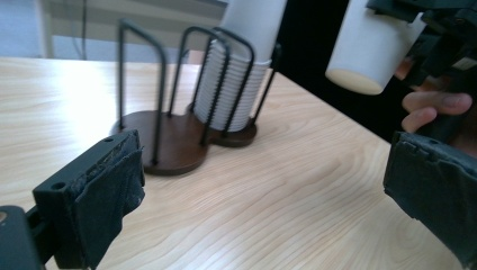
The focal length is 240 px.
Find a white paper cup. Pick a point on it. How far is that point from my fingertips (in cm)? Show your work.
Where the fingertips would meet: at (260, 148), depth ≈ 11.2 cm
White paper cup: at (376, 38), depth ≈ 20.1 cm
Forward = object depth - fingertip depth = 20.1 - 11.2 = 8.9 cm
Right of the fingertips ≈ 10.5 cm
Down from the fingertips ≈ -8.6 cm
Straight-line distance = √(forward² + right² + down²) = √(8.9² + 10.5² + (-8.6)²) = 16.2 cm
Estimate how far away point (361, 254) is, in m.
0.239
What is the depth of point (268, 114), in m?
0.441
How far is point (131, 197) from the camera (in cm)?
8.1
